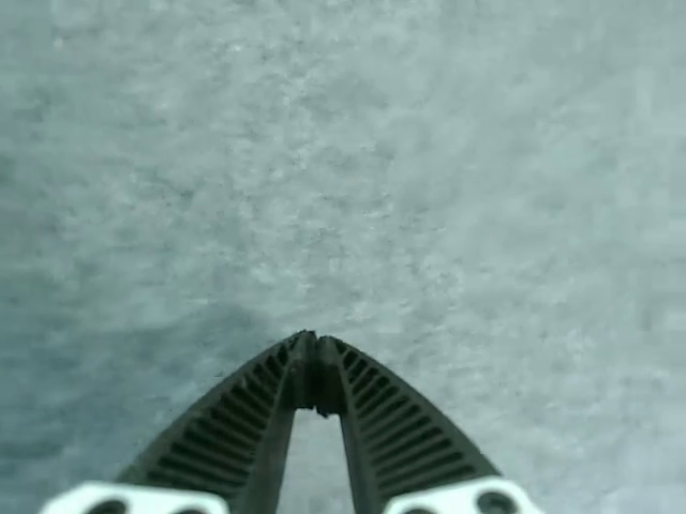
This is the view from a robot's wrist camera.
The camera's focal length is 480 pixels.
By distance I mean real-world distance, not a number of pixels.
From pixel (34,351) to pixel (651,436) it is 0.188 meters.
The vector from pixel (48,369) to pixel (600,479) has a length of 0.164 meters.
Looking through the camera, pixel (606,462) is about 0.155 meters away.
The camera sees pixel (600,479) at a depth of 0.153 meters.
The vector from pixel (606,462) to pixel (30,105) has a length of 0.207 meters.
From where the picture was taken, pixel (30,105) is about 0.141 meters away.
